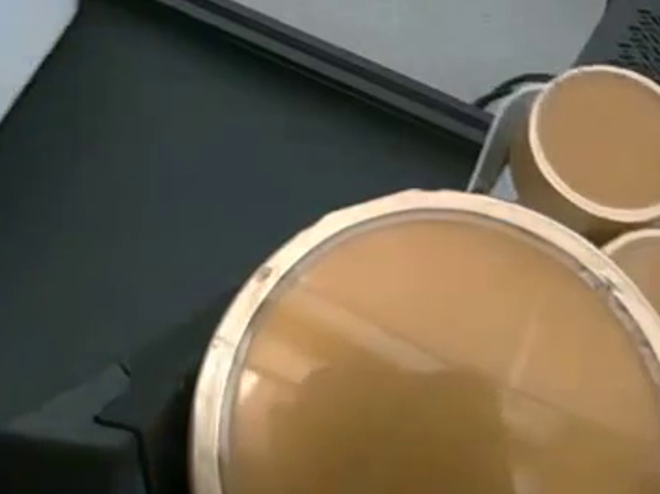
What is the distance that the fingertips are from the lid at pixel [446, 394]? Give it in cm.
3.6
